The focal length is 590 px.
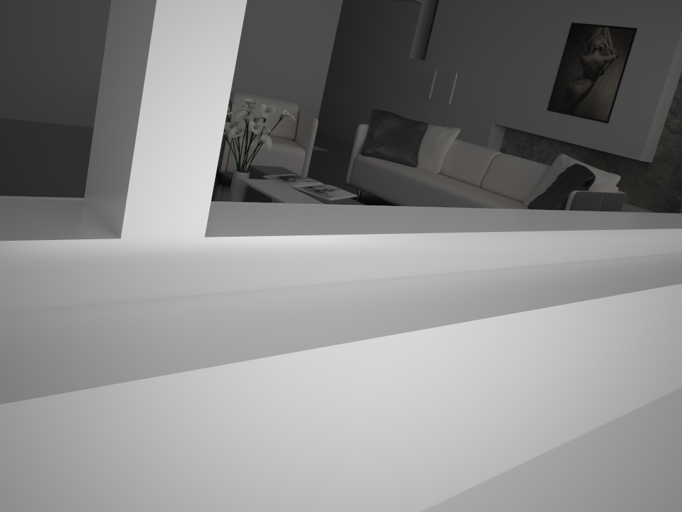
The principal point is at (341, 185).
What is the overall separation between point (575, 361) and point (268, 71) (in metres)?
5.76

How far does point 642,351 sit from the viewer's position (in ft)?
7.65

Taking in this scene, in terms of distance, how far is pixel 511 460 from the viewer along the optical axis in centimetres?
187

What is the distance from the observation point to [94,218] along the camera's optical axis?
55 centimetres

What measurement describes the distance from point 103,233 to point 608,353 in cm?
206

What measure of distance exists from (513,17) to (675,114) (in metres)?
2.21

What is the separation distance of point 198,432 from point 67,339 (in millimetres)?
671

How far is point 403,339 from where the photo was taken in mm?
1334

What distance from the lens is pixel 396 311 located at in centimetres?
64

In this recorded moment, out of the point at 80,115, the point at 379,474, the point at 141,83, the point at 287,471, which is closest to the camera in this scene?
the point at 141,83

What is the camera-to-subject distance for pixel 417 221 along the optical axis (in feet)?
2.70

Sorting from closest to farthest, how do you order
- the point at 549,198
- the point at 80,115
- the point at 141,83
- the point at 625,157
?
the point at 141,83, the point at 549,198, the point at 80,115, the point at 625,157

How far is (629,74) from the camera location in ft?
20.0

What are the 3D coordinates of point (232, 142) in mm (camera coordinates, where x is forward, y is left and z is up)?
(4915, 913, 362)

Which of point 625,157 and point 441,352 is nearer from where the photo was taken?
point 441,352

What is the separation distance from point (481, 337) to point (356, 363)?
0.44 m

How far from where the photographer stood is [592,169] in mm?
4530

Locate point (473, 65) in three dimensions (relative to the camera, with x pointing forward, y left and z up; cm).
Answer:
(760, -172, 155)

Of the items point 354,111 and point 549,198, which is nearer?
point 549,198

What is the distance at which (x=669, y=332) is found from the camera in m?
2.47

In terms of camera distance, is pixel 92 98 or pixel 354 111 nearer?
pixel 92 98

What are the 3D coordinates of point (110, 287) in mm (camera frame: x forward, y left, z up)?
(517, 203, -89)

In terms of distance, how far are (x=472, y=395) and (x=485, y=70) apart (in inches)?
251
